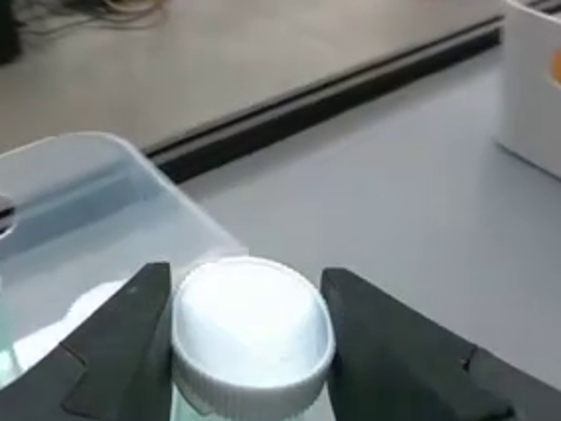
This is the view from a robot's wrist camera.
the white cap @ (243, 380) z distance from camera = 92 millimeters.
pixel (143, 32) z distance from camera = 2544 millimeters.
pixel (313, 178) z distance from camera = 347 millimeters.
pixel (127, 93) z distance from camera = 2160 millimeters.
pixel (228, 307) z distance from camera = 100 millimeters.
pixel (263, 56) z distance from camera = 2362 millimeters.
